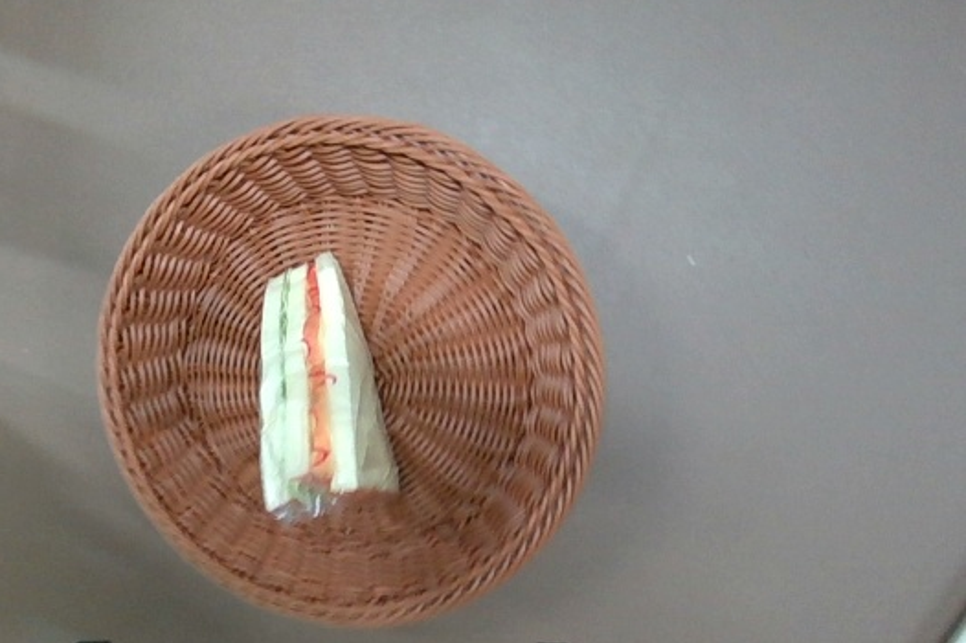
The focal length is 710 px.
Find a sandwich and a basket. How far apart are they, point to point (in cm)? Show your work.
Sandwich: pixel (322, 397), depth ≈ 36.0 cm
Basket: pixel (500, 344), depth ≈ 42.7 cm
Difference in the image plane ≈ 10.7 cm
Depth difference = 42.7 - 36.0 = 6.7 cm
Total distance = sqrt(difference in the image plane^2 + depth difference^2) = sqrt(10.7^2 + 6.7^2) = 12.6 cm
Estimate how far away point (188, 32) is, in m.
0.421
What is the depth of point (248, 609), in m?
0.511
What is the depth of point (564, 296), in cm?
36.9
